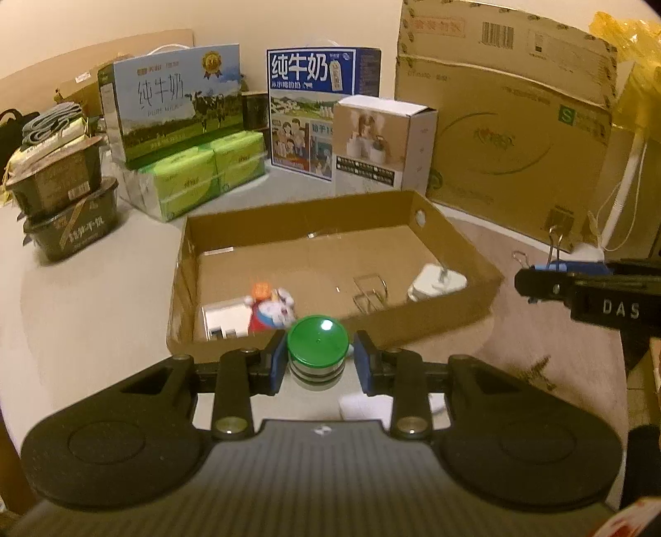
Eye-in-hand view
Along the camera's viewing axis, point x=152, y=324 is 30.5 centimetres out.
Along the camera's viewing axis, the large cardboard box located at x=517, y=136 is 39.6 centimetres out.
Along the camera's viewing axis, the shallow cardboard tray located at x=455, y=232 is 35.7 centimetres out.
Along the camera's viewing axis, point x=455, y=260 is 36.8 centimetres out.
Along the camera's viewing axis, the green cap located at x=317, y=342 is 13.5 centimetres out.
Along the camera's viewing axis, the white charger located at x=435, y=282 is 32.5 centimetres out.
